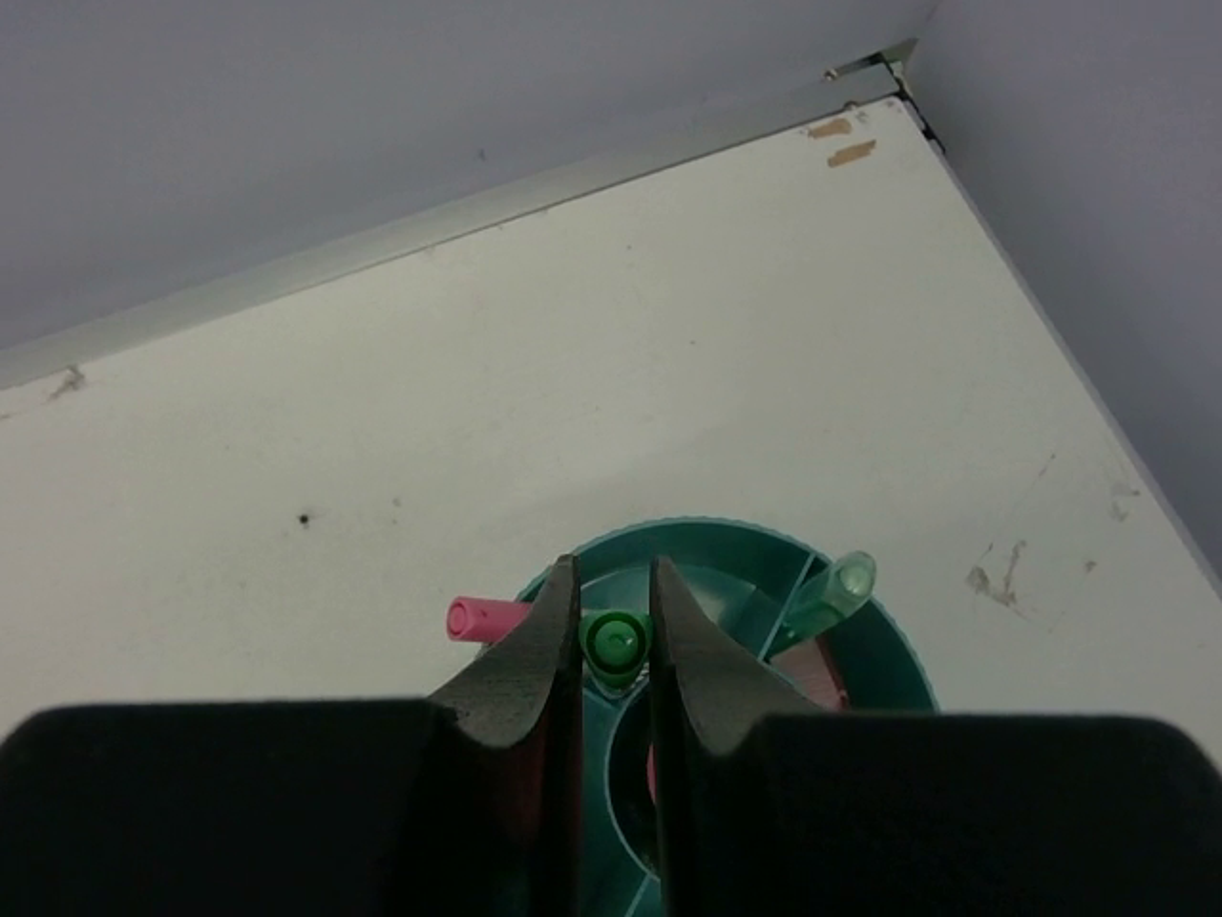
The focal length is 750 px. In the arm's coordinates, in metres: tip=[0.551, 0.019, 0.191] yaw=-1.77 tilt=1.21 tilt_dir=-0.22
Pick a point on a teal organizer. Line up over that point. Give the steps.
Teal organizer: at (745, 572)
Spot straight below the gripper: (600, 648)
Offset right in the picture ~ 0.048 m
Offset up in the picture ~ 0.019 m
Picture right, in the arm's axes = (cos(yaw), sin(yaw)) = (cos(-1.77), sin(-1.77)) = (-0.198, -0.980)
Picture up, in the arm's axes = (-sin(yaw), cos(yaw)) = (0.980, -0.198)
Move = offset right * picture right + offset up * picture up = 0.048 * (-0.198, -0.980) + 0.019 * (0.980, -0.198) = (0.009, -0.051) m
New position = tip + move = (0.551, 0.019) + (0.009, -0.051) = (0.560, -0.032) m
Length of the move = sqrt(0.009**2 + (-0.051)**2) = 0.052 m
Lined up already (within 0.02 m)? 0.052 >= 0.02, so no
